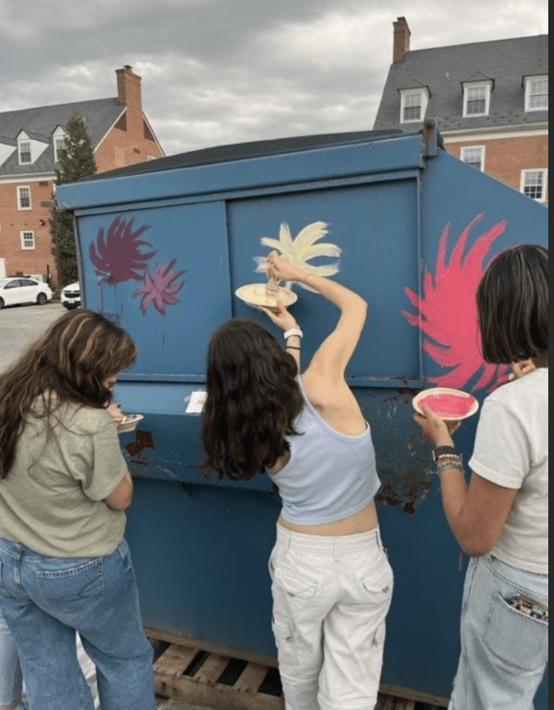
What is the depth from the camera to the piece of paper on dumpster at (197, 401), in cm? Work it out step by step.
Edges: (195, 390), (196, 413)
Actual size across the line of sight ≈ 9.6 cm
Size in pixels = sqrt((196 - 195)^2 + (413 - 390)^2) = 23 px
Focal length ≈ 560 px
Depth = focal length * actual size / size in pixels = 560 * 9.6 / 23 = 233.7 cm
